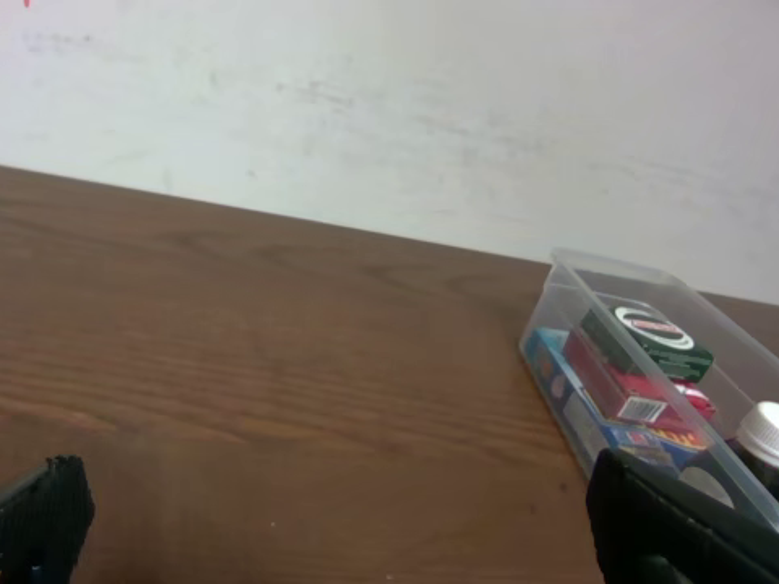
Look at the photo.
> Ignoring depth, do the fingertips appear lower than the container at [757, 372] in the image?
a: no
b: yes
b
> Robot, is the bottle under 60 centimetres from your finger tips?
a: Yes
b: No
a
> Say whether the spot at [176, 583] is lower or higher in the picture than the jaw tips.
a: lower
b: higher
a
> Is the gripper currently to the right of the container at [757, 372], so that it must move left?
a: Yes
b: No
b
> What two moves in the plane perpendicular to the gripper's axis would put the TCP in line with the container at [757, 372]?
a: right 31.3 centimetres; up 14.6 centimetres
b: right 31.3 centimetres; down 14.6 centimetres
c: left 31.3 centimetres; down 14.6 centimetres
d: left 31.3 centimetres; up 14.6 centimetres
b
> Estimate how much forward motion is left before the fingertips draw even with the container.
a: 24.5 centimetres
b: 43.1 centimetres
a
